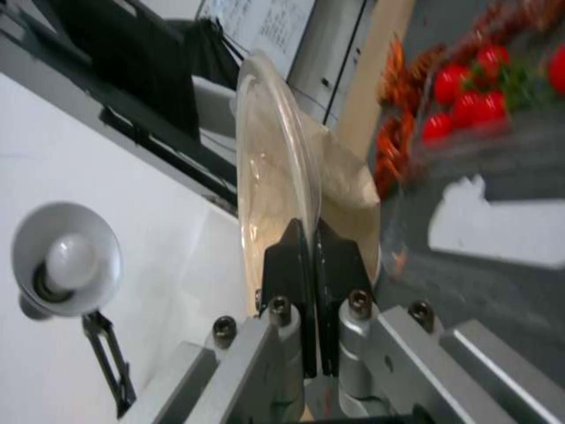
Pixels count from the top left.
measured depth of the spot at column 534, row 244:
20 cm
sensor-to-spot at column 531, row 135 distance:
22 cm
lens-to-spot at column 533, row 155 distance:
22 cm
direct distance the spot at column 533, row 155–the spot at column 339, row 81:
300 cm
